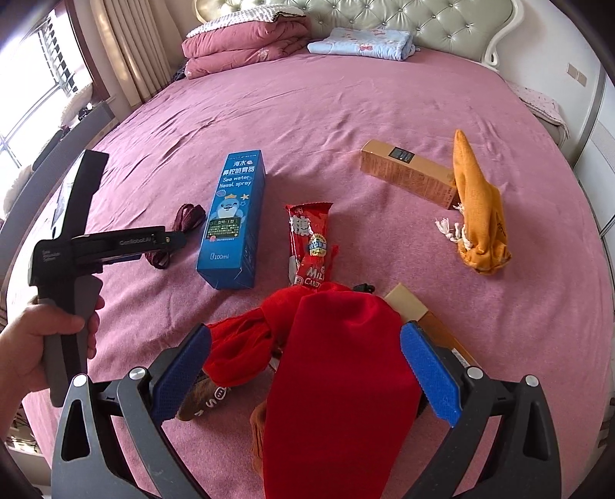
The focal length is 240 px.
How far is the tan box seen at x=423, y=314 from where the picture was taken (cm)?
17.3 centimeters
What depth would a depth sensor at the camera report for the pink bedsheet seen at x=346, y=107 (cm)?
41.8 centimeters
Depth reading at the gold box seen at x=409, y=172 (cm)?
24.6 centimeters
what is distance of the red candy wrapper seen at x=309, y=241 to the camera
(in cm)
22.9 centimeters
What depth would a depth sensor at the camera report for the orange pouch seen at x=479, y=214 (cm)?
16.7 centimeters
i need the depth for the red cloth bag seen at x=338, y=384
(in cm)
13.5 centimeters
